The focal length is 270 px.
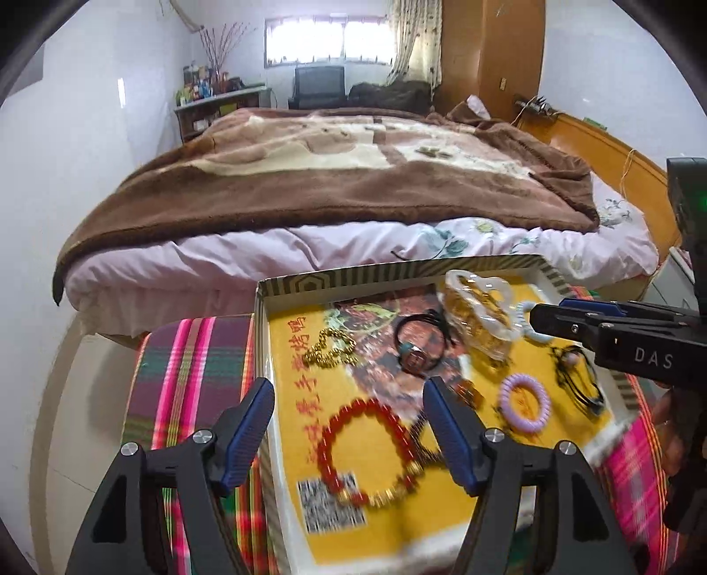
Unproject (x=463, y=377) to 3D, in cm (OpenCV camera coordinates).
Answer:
(9.0, 5.4, 20.0)

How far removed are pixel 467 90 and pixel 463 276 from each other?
205.8 cm

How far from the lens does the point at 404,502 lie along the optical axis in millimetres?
139

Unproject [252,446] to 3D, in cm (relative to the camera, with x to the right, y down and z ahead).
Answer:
(-3.6, 4.9, 8.5)

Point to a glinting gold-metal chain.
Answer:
(331, 347)

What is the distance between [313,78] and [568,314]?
2514mm

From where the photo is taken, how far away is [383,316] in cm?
24.1

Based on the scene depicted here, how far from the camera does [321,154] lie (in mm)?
676

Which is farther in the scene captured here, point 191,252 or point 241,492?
point 191,252

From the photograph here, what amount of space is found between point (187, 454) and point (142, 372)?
191 millimetres

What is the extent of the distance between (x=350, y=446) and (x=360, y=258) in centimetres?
28.8

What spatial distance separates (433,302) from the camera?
0.254 meters

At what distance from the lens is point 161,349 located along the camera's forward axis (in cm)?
21.0

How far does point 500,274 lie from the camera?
27.9cm

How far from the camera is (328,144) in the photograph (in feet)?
2.352

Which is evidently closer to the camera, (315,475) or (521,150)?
(315,475)

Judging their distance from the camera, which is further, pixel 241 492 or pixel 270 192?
pixel 270 192

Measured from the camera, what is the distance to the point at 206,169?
0.503 m
